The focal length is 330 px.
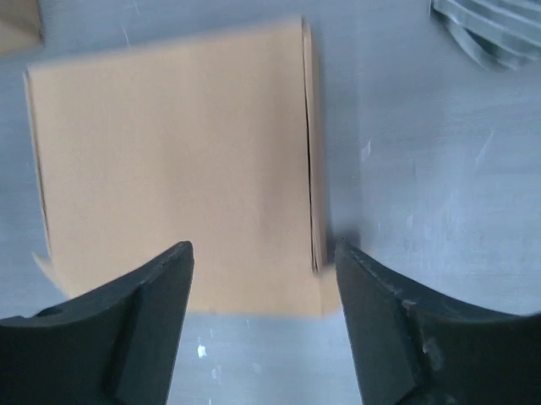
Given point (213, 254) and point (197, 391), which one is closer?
point (213, 254)

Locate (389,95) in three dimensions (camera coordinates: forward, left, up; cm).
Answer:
(28.1, -10.5, 9.4)

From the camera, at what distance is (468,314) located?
0.07 metres

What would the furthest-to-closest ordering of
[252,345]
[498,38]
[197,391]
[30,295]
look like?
[30,295] > [197,391] > [252,345] > [498,38]

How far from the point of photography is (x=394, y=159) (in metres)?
0.29

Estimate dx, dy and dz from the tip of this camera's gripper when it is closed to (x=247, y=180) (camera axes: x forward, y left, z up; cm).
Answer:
(15.0, 1.5, 4.1)

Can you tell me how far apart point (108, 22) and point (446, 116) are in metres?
0.34

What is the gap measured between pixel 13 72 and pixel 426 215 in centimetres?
46.7

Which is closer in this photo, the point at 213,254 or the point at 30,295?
the point at 213,254

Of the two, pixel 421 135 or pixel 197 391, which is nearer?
pixel 421 135

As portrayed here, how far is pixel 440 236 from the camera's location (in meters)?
0.29

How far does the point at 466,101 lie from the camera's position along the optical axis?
0.877ft

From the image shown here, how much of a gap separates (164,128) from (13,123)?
0.21 metres

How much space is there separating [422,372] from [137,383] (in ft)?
0.23

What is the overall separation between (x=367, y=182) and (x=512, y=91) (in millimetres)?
130

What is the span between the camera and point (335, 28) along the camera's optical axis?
285 millimetres

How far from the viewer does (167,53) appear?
0.31 metres

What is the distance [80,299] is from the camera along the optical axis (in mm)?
85

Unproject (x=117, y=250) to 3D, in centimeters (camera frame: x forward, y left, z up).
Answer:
(33.3, 14.9, -4.4)

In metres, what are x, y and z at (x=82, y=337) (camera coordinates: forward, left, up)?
(0.062, 0.034, -0.025)

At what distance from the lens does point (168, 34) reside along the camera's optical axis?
12.74 inches

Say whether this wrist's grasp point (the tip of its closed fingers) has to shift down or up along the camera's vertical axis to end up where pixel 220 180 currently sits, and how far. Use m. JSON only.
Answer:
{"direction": "up", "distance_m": 0.042}

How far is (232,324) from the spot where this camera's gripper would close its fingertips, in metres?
0.23

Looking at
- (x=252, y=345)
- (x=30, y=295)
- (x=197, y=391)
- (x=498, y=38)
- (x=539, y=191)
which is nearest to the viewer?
(x=498, y=38)

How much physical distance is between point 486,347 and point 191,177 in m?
0.28

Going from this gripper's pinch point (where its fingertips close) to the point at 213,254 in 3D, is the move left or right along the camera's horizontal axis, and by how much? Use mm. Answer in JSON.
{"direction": "left", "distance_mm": 47}

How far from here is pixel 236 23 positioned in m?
0.30
